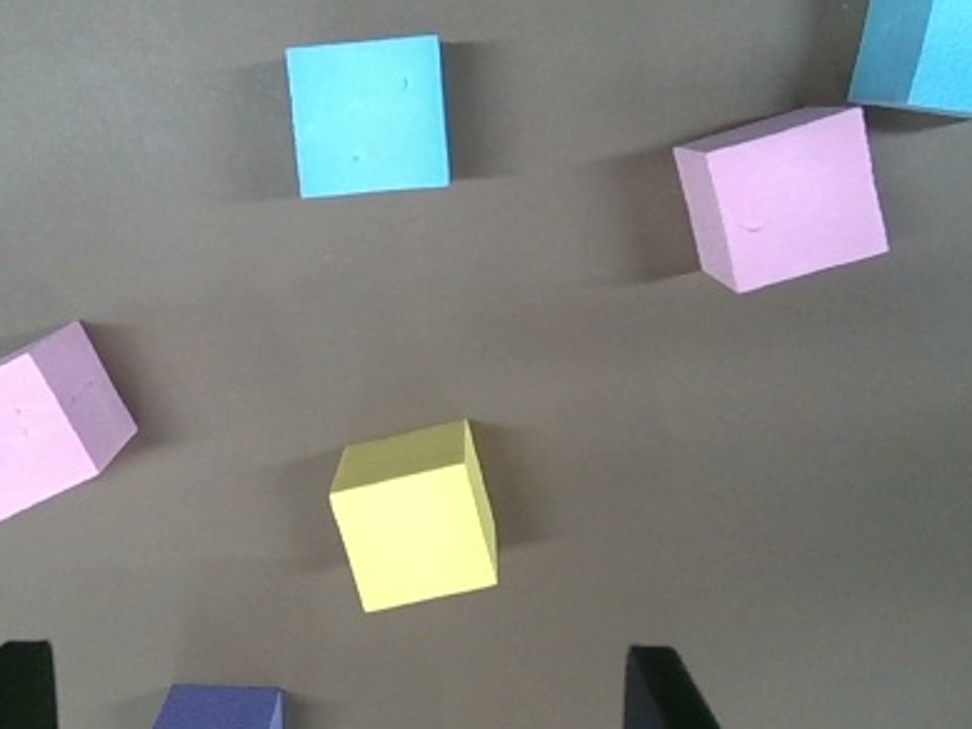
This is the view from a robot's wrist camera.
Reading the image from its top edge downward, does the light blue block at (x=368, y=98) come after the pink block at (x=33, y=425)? No.
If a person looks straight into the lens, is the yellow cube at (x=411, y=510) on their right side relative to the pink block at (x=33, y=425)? No.
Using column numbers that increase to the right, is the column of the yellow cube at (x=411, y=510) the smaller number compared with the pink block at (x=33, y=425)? No.
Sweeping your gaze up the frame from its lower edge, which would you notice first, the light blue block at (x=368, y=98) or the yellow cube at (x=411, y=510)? The yellow cube.
